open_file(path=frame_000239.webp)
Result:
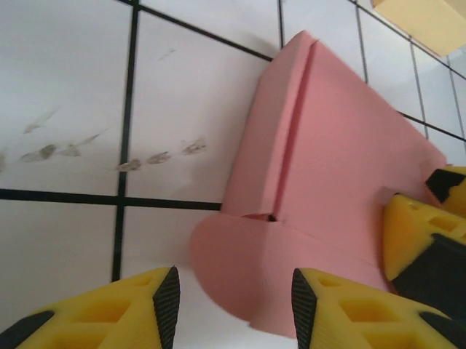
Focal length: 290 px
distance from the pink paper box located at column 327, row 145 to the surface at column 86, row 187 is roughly 4.3 inches
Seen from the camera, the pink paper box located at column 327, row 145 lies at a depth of 5.5 inches.
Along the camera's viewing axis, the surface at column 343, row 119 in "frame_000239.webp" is 5.9 inches out.
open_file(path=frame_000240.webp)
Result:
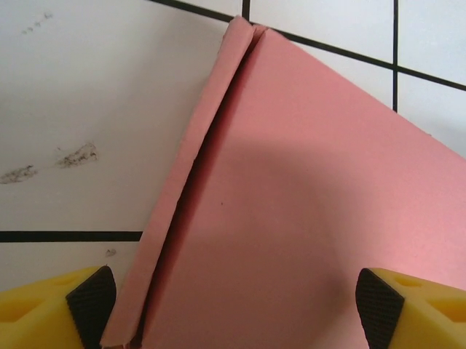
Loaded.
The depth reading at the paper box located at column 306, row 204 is 3.7 inches.
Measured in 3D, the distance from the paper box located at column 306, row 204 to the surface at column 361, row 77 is 4.2 inches.
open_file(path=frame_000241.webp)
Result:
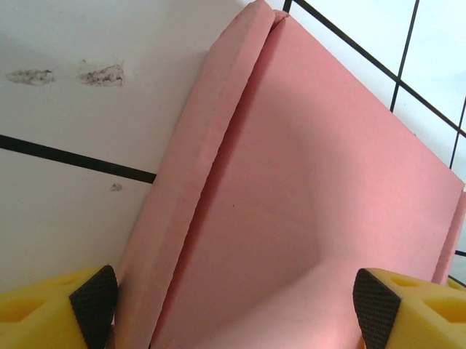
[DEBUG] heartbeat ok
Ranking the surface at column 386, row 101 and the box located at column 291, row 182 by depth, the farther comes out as the surface at column 386, row 101.
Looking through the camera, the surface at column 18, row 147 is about 3.4 inches away.
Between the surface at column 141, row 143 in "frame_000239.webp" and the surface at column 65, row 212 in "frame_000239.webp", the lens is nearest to the surface at column 65, row 212 in "frame_000239.webp".
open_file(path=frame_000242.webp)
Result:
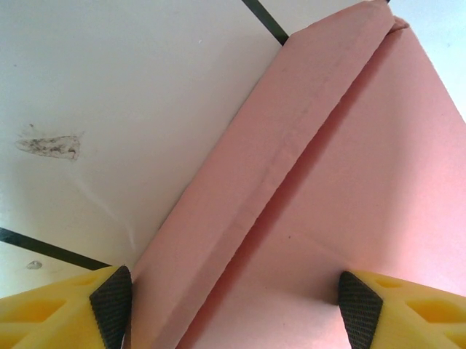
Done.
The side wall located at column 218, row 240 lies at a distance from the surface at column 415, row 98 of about 2.5 inches.
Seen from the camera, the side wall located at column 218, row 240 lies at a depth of 2.6 inches.
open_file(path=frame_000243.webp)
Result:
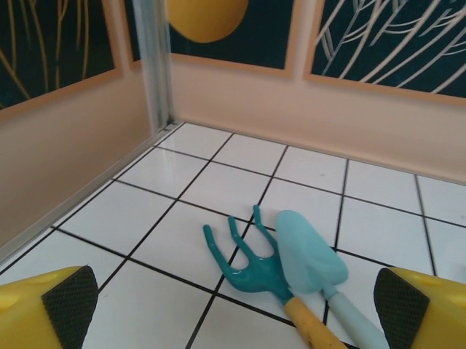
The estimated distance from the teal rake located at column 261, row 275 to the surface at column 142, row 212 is 6.5 inches.
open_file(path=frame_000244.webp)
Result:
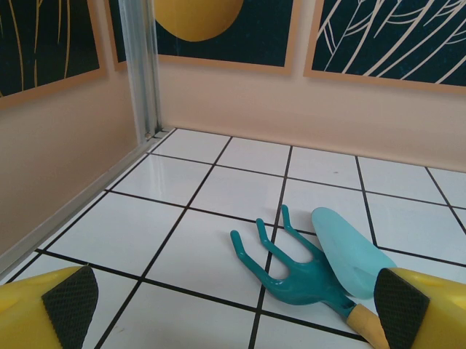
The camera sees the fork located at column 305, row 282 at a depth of 9.2 inches.
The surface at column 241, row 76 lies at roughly 18.6 inches from the camera.
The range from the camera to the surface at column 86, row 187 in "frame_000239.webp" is 4.6 inches.
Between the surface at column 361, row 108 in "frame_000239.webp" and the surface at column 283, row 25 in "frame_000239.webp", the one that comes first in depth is the surface at column 361, row 108 in "frame_000239.webp".
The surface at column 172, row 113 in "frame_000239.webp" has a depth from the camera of 5.7 inches.
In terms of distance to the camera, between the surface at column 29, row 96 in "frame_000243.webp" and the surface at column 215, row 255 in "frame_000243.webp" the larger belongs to the surface at column 29, row 96 in "frame_000243.webp".
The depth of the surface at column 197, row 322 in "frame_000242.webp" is 2.8 inches.
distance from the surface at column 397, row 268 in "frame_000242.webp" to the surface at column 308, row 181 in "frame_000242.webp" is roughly 2.1 inches
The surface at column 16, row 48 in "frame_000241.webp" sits 3.3 inches from the camera.
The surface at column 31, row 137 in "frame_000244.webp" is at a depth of 12.3 inches.
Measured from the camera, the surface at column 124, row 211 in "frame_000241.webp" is 4.1 inches away.
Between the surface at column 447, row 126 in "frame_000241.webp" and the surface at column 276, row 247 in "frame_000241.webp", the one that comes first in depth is the surface at column 276, row 247 in "frame_000241.webp".
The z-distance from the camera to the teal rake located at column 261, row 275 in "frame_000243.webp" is 10.8 inches.
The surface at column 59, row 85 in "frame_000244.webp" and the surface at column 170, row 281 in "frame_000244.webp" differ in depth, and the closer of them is the surface at column 170, row 281 in "frame_000244.webp".
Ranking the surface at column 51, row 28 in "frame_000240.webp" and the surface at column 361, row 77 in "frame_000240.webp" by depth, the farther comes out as the surface at column 361, row 77 in "frame_000240.webp".
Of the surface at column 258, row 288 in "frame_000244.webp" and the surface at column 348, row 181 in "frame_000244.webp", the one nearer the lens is the surface at column 258, row 288 in "frame_000244.webp".
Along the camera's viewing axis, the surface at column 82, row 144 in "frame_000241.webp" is 3.8 inches out.
